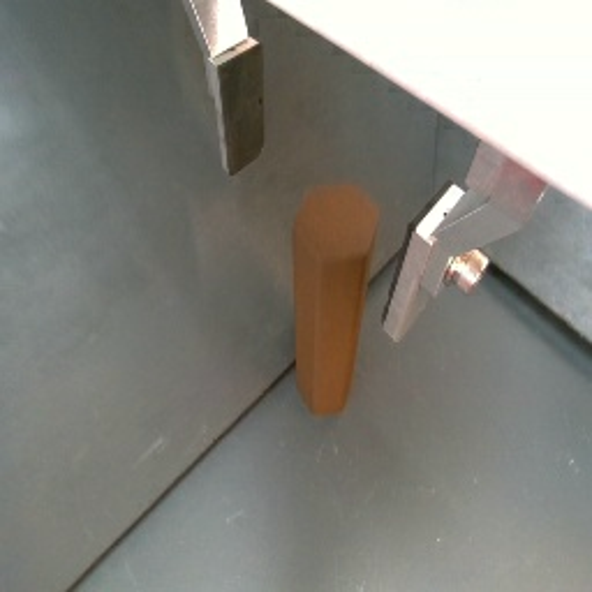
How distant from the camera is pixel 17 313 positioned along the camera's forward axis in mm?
151

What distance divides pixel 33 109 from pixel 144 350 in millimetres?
90

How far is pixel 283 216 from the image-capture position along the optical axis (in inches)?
8.15

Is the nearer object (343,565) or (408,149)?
(343,565)

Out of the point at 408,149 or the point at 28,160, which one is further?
the point at 408,149

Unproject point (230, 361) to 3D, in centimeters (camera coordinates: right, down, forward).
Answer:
(-3.2, 2.6, 19.5)

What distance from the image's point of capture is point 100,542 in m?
0.169

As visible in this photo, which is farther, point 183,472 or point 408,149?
point 408,149

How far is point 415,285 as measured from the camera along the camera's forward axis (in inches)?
4.44

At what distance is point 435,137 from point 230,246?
168 millimetres

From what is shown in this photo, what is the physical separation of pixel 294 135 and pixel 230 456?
14.0cm

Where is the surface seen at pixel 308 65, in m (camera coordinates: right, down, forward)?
(0.011, -0.102, 0.211)

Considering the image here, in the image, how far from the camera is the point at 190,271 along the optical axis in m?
0.184

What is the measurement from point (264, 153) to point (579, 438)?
0.684 ft

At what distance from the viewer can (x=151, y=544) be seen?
0.178m

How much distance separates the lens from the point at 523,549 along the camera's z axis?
173 millimetres

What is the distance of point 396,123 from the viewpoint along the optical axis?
24.3 cm

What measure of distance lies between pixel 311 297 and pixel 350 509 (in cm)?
9.3

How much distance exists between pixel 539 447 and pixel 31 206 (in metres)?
0.265

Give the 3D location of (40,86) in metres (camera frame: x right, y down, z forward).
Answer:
(-0.105, -0.067, 0.151)

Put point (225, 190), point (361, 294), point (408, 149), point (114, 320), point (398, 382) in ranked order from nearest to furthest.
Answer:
point (361, 294) < point (114, 320) < point (225, 190) < point (398, 382) < point (408, 149)

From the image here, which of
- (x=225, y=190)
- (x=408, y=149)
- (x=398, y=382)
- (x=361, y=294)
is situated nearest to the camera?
(x=361, y=294)

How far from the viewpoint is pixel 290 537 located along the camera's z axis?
0.585 ft
